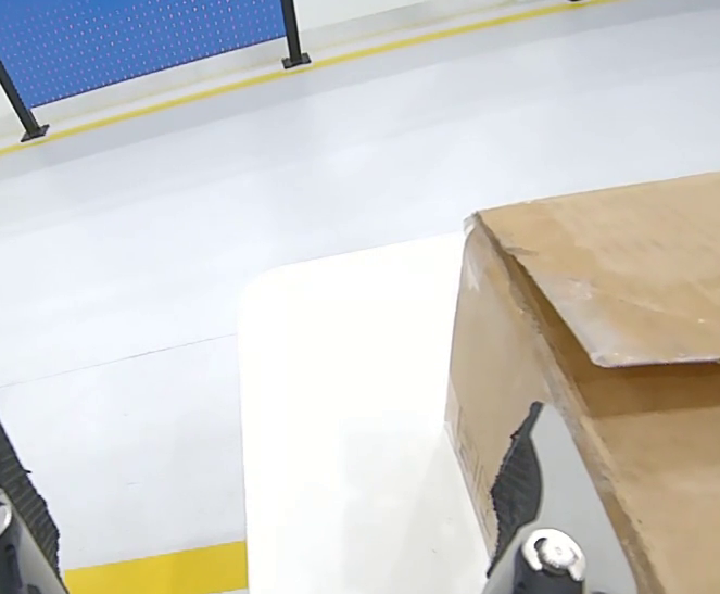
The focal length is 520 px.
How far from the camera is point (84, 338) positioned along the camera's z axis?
1.45m

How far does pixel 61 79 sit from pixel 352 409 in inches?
113.43

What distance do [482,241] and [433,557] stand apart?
187 mm

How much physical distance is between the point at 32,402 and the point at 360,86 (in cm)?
191.7

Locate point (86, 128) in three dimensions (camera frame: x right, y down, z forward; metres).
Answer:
(-1.386, -0.878, 2.594)

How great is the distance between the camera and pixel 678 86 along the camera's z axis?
2.14 metres

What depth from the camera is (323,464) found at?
333 mm

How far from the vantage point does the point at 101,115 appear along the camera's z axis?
268.9 cm

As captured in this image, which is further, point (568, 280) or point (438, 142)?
point (438, 142)

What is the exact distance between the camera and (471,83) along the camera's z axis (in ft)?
7.75

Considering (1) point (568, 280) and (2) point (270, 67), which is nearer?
(1) point (568, 280)

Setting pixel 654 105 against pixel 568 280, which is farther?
pixel 654 105

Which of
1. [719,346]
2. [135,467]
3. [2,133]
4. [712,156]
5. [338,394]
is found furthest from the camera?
[2,133]

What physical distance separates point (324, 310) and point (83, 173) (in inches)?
87.66

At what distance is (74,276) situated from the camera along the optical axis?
1682mm

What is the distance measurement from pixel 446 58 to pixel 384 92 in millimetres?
375

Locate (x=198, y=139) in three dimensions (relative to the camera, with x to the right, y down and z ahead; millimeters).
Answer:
(-707, -696, 2322)

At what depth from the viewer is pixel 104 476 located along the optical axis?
1094 millimetres

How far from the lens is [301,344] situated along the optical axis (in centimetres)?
41.6

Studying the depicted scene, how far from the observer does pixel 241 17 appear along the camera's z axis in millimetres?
2645

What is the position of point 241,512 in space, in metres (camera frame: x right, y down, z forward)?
(-0.240, 0.447, 1.020)

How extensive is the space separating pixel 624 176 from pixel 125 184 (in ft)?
5.85

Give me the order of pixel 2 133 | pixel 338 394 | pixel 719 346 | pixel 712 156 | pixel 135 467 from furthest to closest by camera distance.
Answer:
pixel 2 133, pixel 712 156, pixel 135 467, pixel 338 394, pixel 719 346
